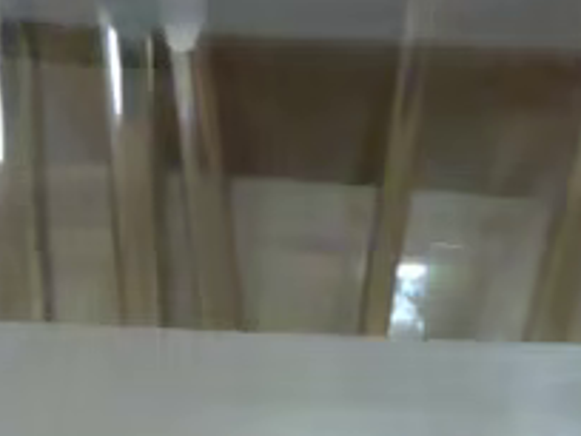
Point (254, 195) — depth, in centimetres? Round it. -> 9 cm
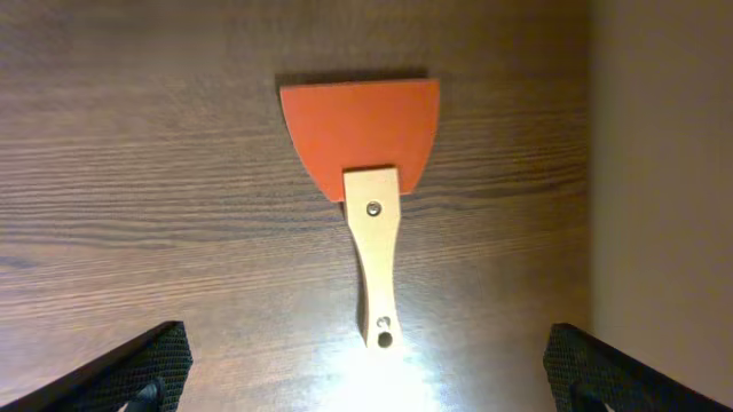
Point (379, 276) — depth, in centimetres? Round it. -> 24 cm
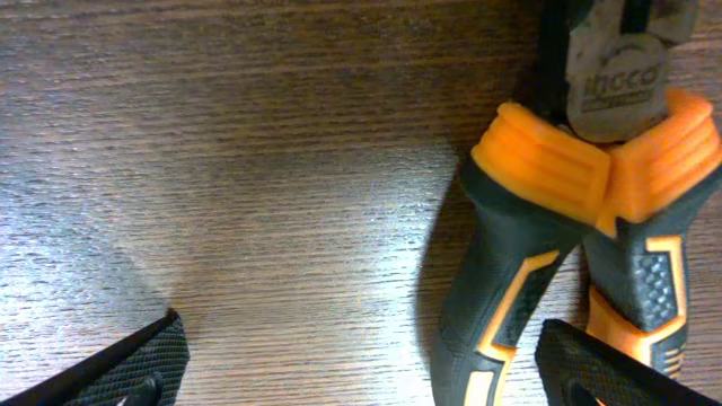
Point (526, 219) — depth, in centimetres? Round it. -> 6 cm
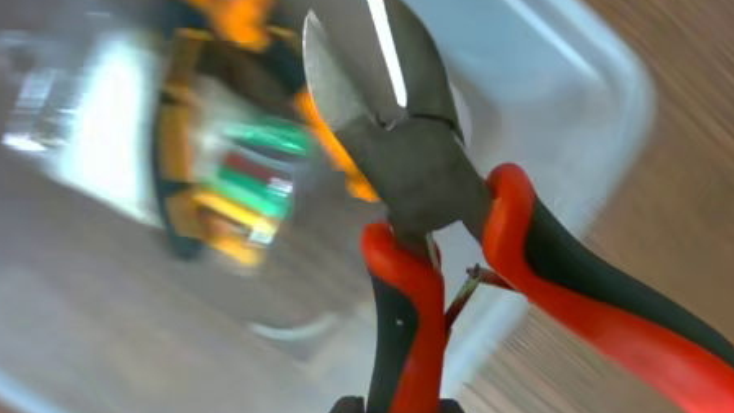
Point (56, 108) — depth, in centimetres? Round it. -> 24 cm
